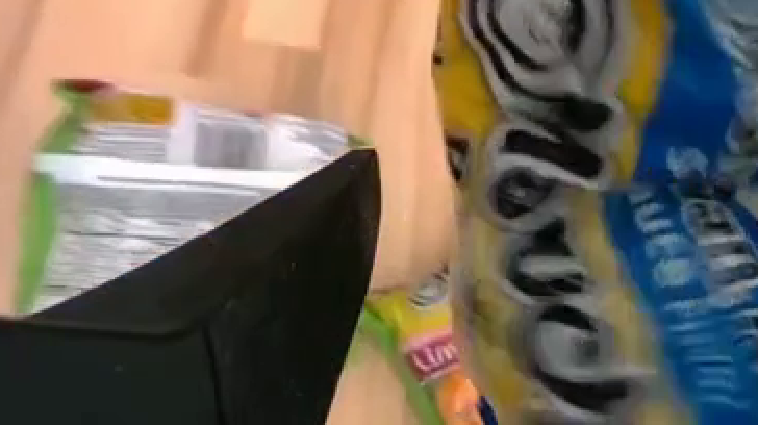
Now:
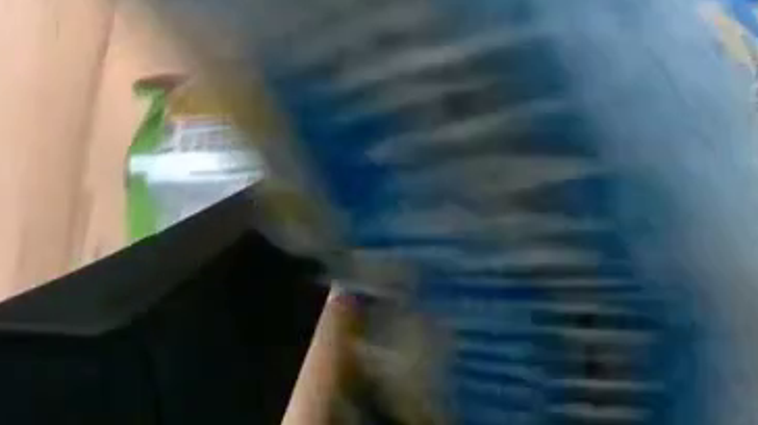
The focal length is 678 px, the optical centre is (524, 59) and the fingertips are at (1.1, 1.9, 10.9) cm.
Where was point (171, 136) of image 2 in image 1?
[86, 140]
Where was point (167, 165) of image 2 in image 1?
[76, 167]
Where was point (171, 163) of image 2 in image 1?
[81, 166]
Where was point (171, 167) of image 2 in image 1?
[80, 170]
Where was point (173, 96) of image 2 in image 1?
[95, 102]
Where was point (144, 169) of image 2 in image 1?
[51, 169]
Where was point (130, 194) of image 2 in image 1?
[32, 191]
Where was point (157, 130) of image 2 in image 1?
[71, 132]
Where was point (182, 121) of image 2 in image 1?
[101, 127]
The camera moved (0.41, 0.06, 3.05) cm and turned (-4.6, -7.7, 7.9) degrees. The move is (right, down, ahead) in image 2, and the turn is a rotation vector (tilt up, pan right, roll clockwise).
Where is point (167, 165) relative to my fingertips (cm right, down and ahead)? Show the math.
Same point in image 1: (76, 167)
Lens distortion: small
Corrected for the turn = (76, 167) rotated by (4.6, 7.7, -7.9) degrees = (214, 155)
Disparity in x = 214 − 167 = 47 px
Pixels from centre = 214 − 524 = -310 px
Depth = (focal length × move right − pixels from centre × move ahead) / disparity = (678 × 0.41 − (-310) × 3.05) / 47 = (277.98 − (-945.5)) / 47 = 1223.48 / 47 = 26.0 cm
Right of the camera = (x − centre x) × depth / focal length = (167 − 524) × 26.0 / 678 = -13.7 cm
Down from the camera = (y − centre y) × depth / focal length = (165 − 59) × 26.0 / 678 = 4.1 cm
From the fingertips = (right, down, depth) − fingertips = (-13.7, 4.1, 26.0) − (1.1, 1.9, 10.9) = (-14.8, 2.2, 15.1) cm
Between the fingers? no
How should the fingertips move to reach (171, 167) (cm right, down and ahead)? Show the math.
Same point in image 1: (80, 170)
Lens distortion: small
Corrected for the turn = (80, 170) rotated by (4.6, 7.7, -7.9) degrees = (218, 158)
Disparity in x = 218 − 171 = 47 px
Pixels from centre = 218 − 524 = -306 px
Depth = (focal length × move right − pixels from centre × move ahead) / disparity = (678 × 0.41 − (-306) × 3.05) / 47 = (277.98 − (-933.3)) / 47 = 1211.28 / 47 = 25.8 cm
Right of the camera = (x − centre x) × depth / focal length = (171 − 524) × 25.8 / 678 = -13.4 cm
Down from the camera = (y − centre y) × depth / focal length = (167 − 59) × 25.8 / 678 = 4.1 cm
From the fingertips = (right, down, depth) − fingertips = (-13.4, 4.1, 25.8) − (1.1, 1.9, 10.9) = (-14.5, 2.2, 14.9) cm
Between the fingers? no
